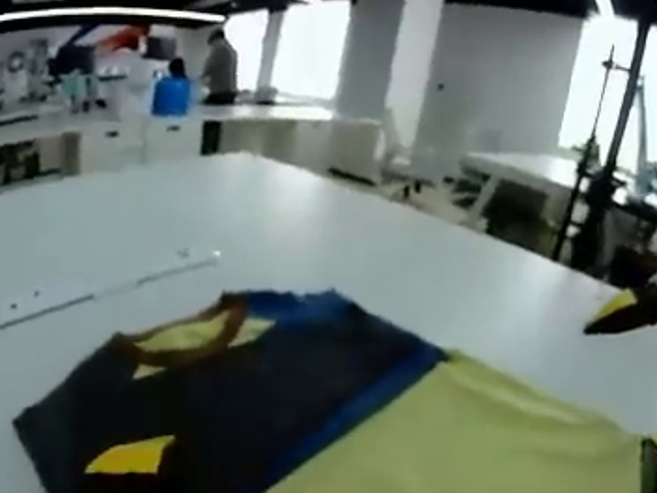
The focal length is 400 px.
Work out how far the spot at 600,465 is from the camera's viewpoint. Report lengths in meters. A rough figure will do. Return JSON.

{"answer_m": 0.20}

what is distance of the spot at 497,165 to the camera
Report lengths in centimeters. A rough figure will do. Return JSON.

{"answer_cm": 198}

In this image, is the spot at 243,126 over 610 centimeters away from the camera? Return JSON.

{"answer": false}

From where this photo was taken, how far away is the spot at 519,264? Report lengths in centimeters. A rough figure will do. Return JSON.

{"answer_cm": 57}

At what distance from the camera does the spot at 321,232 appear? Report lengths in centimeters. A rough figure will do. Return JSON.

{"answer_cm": 60}

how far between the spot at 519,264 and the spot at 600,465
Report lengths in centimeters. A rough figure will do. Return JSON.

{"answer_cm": 40}

